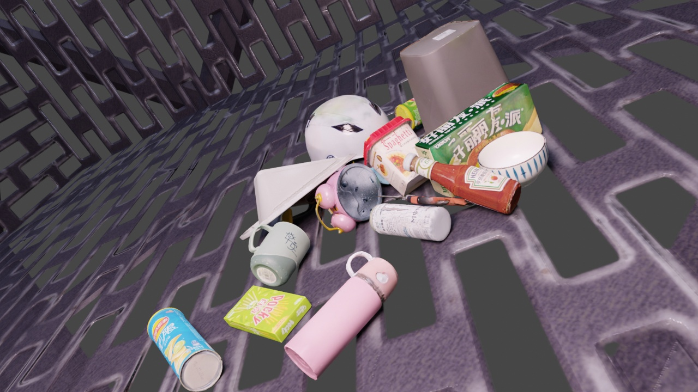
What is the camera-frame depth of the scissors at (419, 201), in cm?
92.7
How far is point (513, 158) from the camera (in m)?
0.839
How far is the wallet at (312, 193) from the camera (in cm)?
124.4
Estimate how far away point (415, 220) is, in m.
0.855
